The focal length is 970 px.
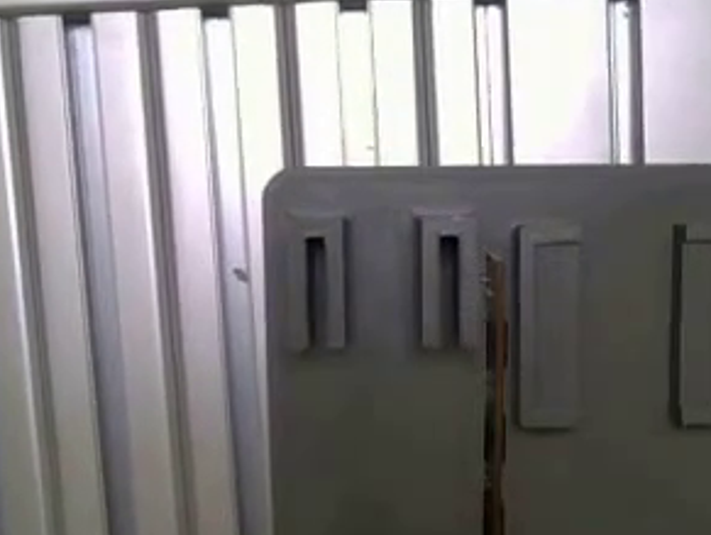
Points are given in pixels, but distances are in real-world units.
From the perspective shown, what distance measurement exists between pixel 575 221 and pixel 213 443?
0.126m

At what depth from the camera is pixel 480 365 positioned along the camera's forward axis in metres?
0.279

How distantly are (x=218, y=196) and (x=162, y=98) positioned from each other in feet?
0.106

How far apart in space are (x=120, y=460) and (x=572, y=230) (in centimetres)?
15.0

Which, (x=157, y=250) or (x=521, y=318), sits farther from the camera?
(x=157, y=250)

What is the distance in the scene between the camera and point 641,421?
28.0 centimetres

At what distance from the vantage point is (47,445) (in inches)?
11.52

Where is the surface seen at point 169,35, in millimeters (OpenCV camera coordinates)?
(-53, -66, 286)

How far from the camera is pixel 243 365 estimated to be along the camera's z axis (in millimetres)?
290

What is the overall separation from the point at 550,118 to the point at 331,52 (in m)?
0.067

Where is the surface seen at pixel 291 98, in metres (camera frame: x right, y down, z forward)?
(-0.018, -0.049, 0.286)

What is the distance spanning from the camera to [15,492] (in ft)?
0.963

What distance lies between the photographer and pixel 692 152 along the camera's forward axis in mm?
283

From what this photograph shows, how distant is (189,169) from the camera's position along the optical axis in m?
0.288

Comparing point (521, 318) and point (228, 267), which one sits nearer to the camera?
point (521, 318)

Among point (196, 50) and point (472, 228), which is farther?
point (196, 50)

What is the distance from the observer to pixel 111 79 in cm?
28.7

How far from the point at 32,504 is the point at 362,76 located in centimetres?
16.2

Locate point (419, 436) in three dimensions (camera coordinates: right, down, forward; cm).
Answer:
(1.9, 5.0, 28.2)

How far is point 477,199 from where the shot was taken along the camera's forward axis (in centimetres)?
27.7

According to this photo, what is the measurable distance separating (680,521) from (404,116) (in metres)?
0.147
